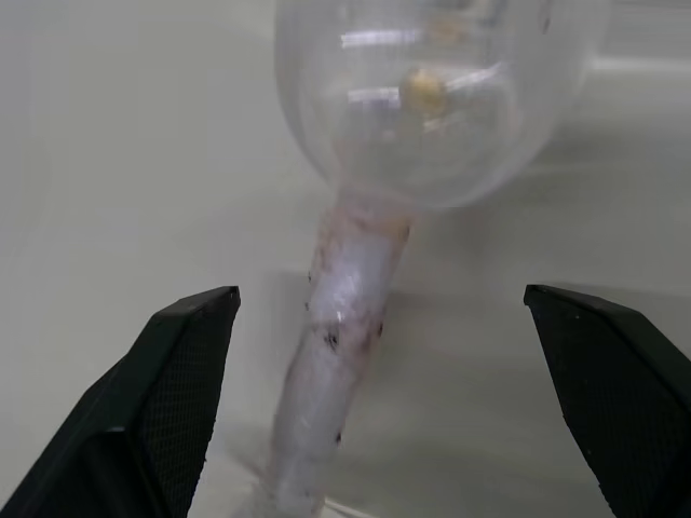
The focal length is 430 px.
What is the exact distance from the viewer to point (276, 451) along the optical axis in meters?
0.100

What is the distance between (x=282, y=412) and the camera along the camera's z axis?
101mm

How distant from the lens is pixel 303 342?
106 mm

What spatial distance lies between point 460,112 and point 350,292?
0.164 feet

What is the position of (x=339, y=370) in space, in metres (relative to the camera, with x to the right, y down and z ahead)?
(0.000, 0.025, 0.098)

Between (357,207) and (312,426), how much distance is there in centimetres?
5.2

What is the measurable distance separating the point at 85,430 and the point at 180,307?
28mm

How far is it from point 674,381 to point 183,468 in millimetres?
77

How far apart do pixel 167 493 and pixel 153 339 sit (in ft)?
0.078

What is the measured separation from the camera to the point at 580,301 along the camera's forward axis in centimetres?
8.3

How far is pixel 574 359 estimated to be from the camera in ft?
0.272

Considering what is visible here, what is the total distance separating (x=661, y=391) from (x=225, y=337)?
0.256 feet

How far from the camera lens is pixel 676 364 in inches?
2.56

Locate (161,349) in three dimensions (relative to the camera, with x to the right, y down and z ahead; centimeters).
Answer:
(-2.9, 1.4, 6.8)

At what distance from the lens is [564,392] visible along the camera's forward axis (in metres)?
0.086

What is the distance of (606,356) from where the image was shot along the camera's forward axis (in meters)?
0.073

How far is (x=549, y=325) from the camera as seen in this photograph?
3.64 inches

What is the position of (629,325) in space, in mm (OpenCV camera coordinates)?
(50, 11, 72)
